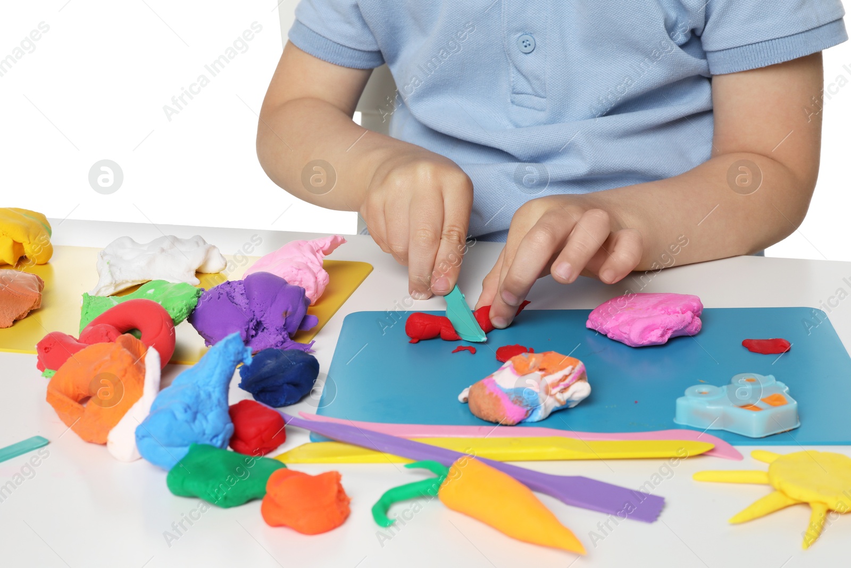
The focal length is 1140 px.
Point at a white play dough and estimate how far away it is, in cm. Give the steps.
Pixel: (155, 262)
Edges: (99, 269), (219, 254)
Size in the image = sqrt((219 - 99)^2 + (269 - 254)^2) = 121 px
Actual size ≈ 5.7 cm
Depth = focal length * actual size / size in the image = 1140 * 5.7 / 121 = 53.7 cm
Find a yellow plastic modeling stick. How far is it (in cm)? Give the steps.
Pixel: (508, 450)
Edges: (280, 457), (712, 446)
Size in the image = sqrt((712 - 280)^2 + (457 - 446)^2) = 432 px
Actual size ≈ 14.5 cm
Depth = focal length * actual size / size in the image = 1140 * 14.5 / 432 = 38.3 cm
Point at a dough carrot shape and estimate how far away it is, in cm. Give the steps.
Pixel: (484, 502)
Edges: (391, 489), (581, 543)
Size in the image = sqrt((581 - 391)^2 + (543 - 489)^2) = 198 px
Actual size ≈ 6.1 cm
Depth = focal length * actual size / size in the image = 1140 * 6.1 / 198 = 35.1 cm
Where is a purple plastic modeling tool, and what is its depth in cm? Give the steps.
Pixel: (528, 477)
Edges: (273, 409), (661, 508)
Size in the image = sqrt((661 - 273)^2 + (508 - 409)^2) = 400 px
Actual size ≈ 12.8 cm
Depth = focal length * actual size / size in the image = 1140 * 12.8 / 400 = 36.5 cm
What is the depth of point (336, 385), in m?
0.432
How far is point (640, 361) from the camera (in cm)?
44.9
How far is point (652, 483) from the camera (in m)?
0.369
